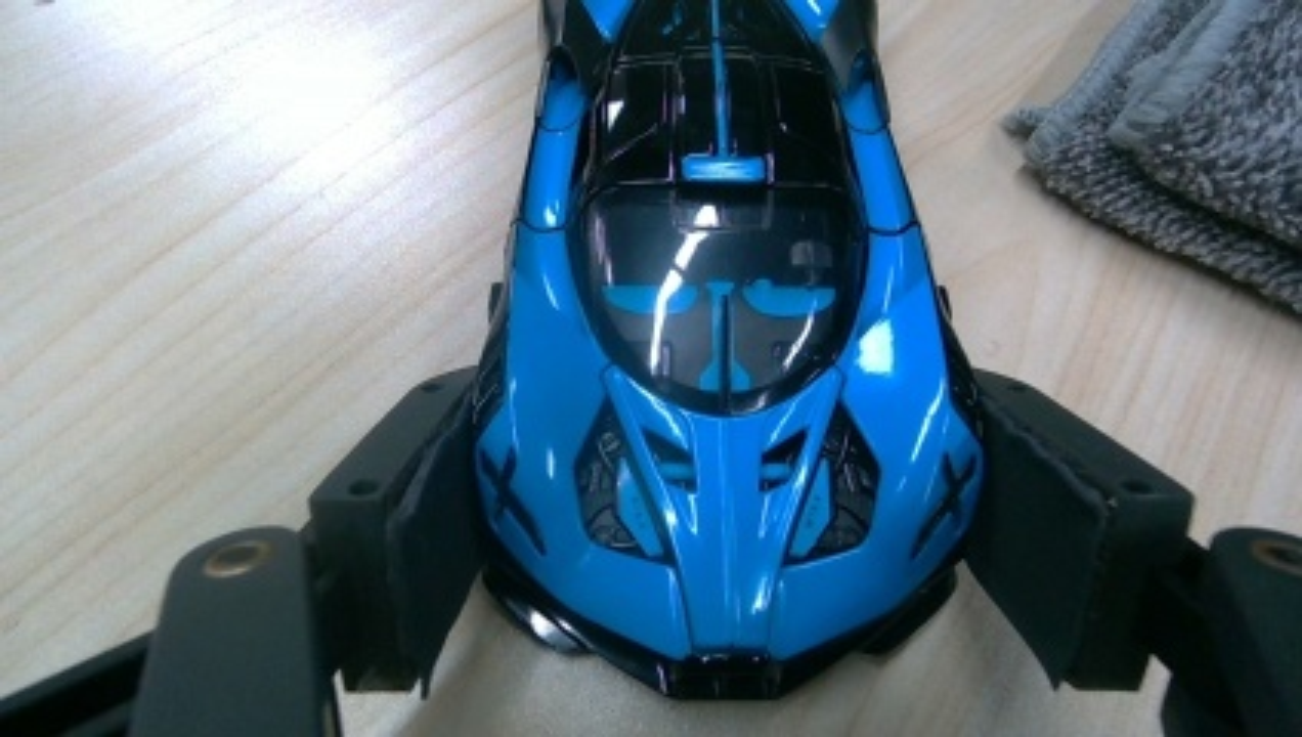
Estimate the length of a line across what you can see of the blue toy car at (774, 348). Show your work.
Actual span ≈ 5.9 cm
Endpoints: (486, 348), (959, 348)
Span in the image = 959 − 486 = 473 px
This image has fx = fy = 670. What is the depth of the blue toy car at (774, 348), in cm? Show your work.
Depth = focal length × actual span ÷ span in the image = 670 × 5.9 ÷ 473 = 8.4 cm
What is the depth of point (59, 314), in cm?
12.2
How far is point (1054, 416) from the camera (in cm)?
7.7
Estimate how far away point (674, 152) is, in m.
0.09
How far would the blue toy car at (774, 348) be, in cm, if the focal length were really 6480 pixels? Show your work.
Depth = focal length × actual span ÷ span in the image = 6480 × 5.9 ÷ 473 = 80.8 cm
